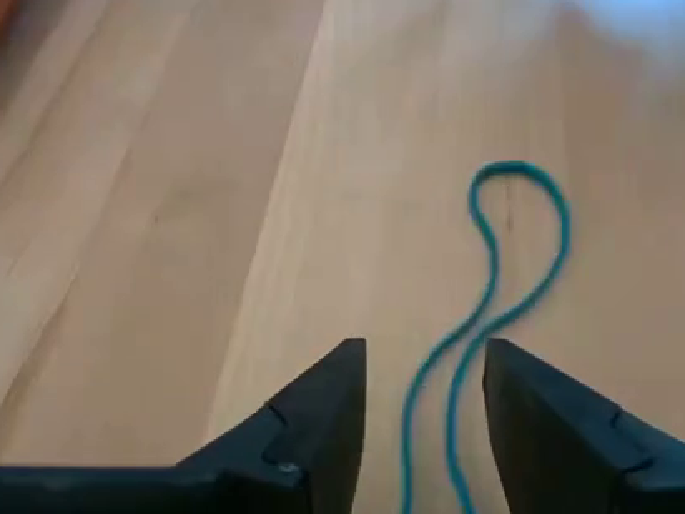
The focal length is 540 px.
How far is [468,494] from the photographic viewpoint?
123 millimetres

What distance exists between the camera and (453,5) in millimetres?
204

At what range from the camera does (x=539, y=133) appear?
0.175 meters

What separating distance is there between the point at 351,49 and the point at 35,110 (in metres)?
0.106

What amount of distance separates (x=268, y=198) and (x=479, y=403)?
8.4 cm

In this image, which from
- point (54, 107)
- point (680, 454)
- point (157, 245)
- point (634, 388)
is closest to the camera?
point (680, 454)

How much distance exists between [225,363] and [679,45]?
199 millimetres

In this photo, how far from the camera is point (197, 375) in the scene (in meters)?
0.135

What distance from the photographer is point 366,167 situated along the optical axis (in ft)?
0.552

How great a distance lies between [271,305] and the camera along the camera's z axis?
0.475ft

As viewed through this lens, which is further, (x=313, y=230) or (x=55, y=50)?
(x=55, y=50)

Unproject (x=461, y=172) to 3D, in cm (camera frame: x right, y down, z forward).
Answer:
(3.7, -2.7, 16.7)

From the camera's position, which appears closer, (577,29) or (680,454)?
(680,454)

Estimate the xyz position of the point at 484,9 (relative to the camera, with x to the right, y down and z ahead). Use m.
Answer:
(0.055, -0.095, 0.203)

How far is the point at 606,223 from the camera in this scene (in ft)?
0.521

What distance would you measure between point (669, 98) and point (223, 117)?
6.08 inches

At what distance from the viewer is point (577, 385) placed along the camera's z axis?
7.9cm

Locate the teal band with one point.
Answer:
[499, 285]
